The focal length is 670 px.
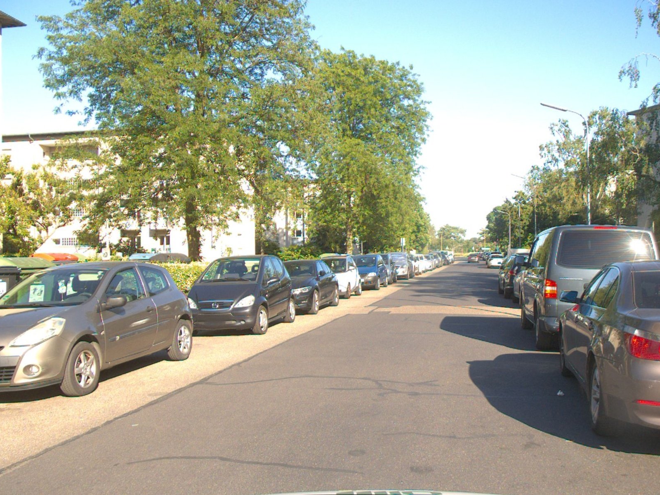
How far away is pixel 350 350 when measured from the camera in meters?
10.6

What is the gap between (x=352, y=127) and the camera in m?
69.0

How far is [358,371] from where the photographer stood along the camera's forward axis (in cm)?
865

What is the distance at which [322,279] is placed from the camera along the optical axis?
18.8 m

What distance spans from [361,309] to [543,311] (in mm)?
8742

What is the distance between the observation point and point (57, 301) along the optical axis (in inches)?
378

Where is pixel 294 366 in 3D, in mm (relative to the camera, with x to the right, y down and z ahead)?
(-491, 1571, 9267)

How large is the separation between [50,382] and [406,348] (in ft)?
17.8

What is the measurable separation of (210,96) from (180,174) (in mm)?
4530

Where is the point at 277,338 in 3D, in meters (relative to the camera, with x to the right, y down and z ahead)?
(-0.99, 1.64, 12.65)

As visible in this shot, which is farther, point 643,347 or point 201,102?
point 201,102

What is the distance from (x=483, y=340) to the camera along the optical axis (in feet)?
38.2

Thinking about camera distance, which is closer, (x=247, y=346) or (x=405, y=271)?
(x=247, y=346)

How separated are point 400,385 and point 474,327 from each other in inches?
254

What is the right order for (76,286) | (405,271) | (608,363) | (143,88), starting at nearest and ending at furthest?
(608,363), (76,286), (143,88), (405,271)

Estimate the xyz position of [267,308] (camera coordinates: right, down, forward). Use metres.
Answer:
(-1.27, 1.17, 13.58)

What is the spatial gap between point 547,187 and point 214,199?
49.5 m

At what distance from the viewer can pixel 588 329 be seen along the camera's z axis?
6.51 meters

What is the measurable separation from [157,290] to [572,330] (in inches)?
228

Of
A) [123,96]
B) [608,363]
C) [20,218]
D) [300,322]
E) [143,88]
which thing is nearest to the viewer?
[608,363]

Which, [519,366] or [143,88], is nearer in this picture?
[519,366]

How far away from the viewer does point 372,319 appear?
15888 mm

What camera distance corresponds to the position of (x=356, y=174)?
213ft
